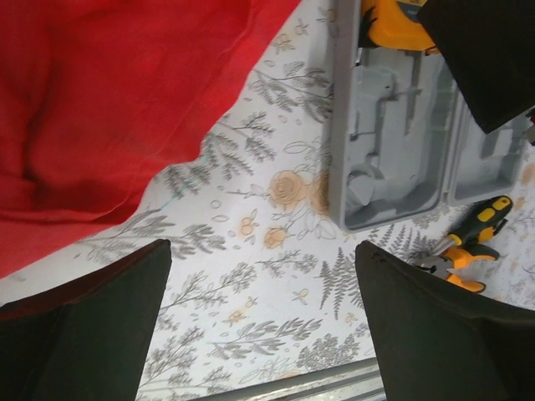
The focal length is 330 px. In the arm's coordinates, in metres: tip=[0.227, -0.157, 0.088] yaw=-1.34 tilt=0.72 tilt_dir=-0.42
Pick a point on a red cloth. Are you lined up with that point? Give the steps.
Red cloth: pixel (115, 87)
Going straight down, the gripper lands at: (206, 199)
Gap right in the image ≈ -0.049 m
Gap up in the image ≈ 0.069 m
Image right, in the arm's axes = (cos(yaw), sin(yaw)) = (cos(-1.34), sin(-1.34)) = (0.229, -0.973)
Image up, in the arm's axes = (-sin(yaw), cos(yaw)) = (0.973, 0.229)
Move = gap right * image right + gap up * image up = -0.049 * (0.229, -0.973) + 0.069 * (0.973, 0.229) = (0.056, 0.063) m
Target = tip + move = (0.227, -0.157) + (0.056, 0.063) = (0.283, -0.094) m
Length of the move = sqrt(0.056^2 + 0.063^2) = 0.084 m
Lined up (within 0.02 m)? 0.084 >= 0.02, so no
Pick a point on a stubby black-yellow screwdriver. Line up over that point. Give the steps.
Stubby black-yellow screwdriver: pixel (486, 219)
Going straight down, the gripper lands at: (206, 199)
Gap right in the image ≈ 0.307 m
Gap up in the image ≈ -0.060 m
Image right, in the arm's axes = (cos(yaw), sin(yaw)) = (cos(-1.34), sin(-1.34)) = (0.229, -0.973)
Image up, in the arm's axes = (-sin(yaw), cos(yaw)) = (0.973, 0.229)
Move = gap right * image right + gap up * image up = 0.307 * (0.229, -0.973) + (-0.060) * (0.973, 0.229) = (0.012, -0.312) m
Target = tip + move = (0.227, -0.157) + (0.012, -0.312) = (0.239, -0.469) m
Length of the move = sqrt(0.012^2 + (-0.312)^2) = 0.312 m
Lined up before moving (within 0.02 m)? 0.312 >= 0.02, so no
